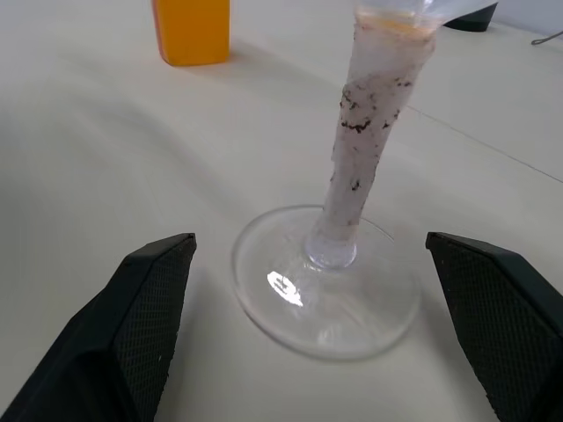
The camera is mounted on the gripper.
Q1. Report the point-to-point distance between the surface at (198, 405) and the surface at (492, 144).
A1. 0.22 m

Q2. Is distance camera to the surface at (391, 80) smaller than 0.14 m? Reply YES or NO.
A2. YES

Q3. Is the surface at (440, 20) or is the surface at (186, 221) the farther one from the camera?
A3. The surface at (186, 221)

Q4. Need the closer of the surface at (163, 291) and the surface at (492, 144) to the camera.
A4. The surface at (163, 291)

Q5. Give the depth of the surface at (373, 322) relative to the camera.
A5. 0.11 m

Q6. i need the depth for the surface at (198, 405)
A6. 0.09 m

